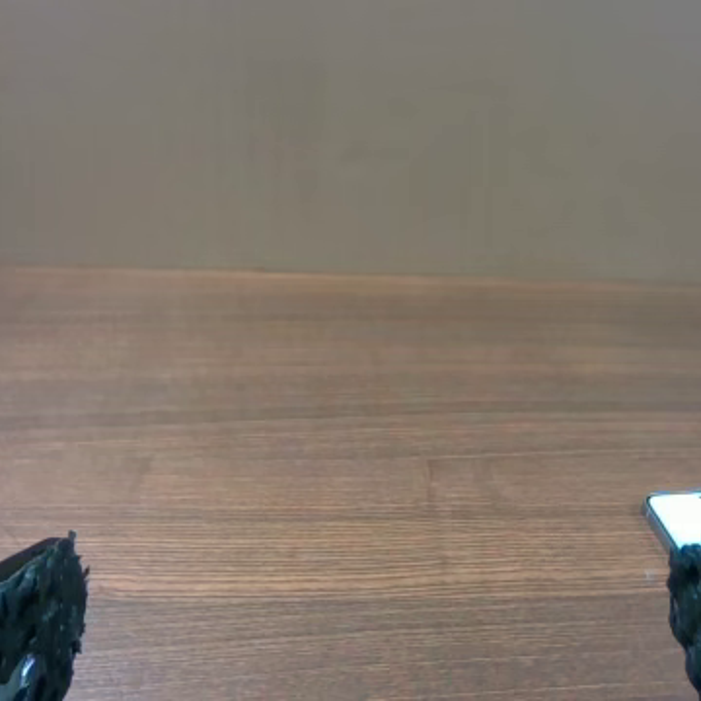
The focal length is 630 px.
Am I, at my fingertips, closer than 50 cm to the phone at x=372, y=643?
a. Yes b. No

a.

